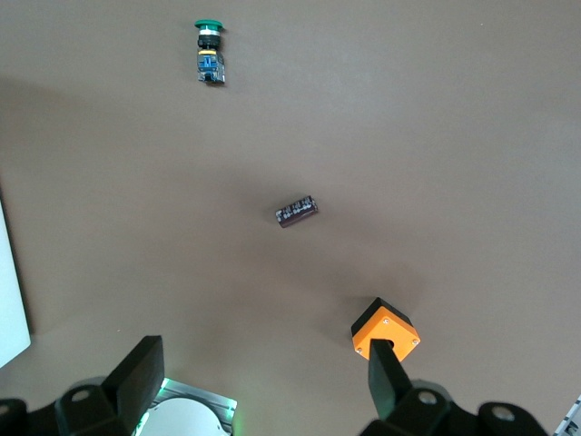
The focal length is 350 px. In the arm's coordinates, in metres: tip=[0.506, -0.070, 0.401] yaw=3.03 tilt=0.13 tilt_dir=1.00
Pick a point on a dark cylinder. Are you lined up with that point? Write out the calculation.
Dark cylinder: at (297, 211)
Spot straight below the gripper: (298, 197)
Offset right in the image ≈ -0.001 m
Offset up in the image ≈ -0.016 m
Image right, in the arm's axes = (cos(yaw), sin(yaw)) = (cos(3.03), sin(3.03)) = (-0.994, 0.111)
Image up, in the arm's axes = (-sin(yaw), cos(yaw)) = (-0.111, -0.994)
Move = offset right × image right + offset up × image up = -0.001 × (-0.994, 0.111) + (-0.016) × (-0.111, -0.994) = (0.003, 0.016) m
Goal = tip + move = (0.506, -0.070) + (0.003, 0.016) = (0.509, -0.054) m
Length of the move = √(0.003² + 0.016²) = 0.016 m
Lined up (within 0.02 m)? 0.016 < 0.02, so yes
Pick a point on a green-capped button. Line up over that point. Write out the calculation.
Green-capped button: at (209, 54)
Spot straight below the gripper: (298, 197)
Offset right in the image ≈ -0.118 m
Offset up in the image ≈ 0.205 m
Image right, in the arm's axes = (cos(yaw), sin(yaw)) = (cos(3.03), sin(3.03)) = (-0.994, 0.111)
Image up, in the arm's axes = (-sin(yaw), cos(yaw)) = (-0.111, -0.994)
Move = offset right × image right + offset up × image up = -0.118 × (-0.994, 0.111) + 0.205 × (-0.111, -0.994) = (0.095, -0.217) m
Goal = tip + move = (0.506, -0.070) + (0.095, -0.217) = (0.601, -0.287) m
Length of the move = √(0.095² + (-0.217)²) = 0.237 m
Lined up already (within 0.02 m)? 0.237 ≥ 0.02, so no
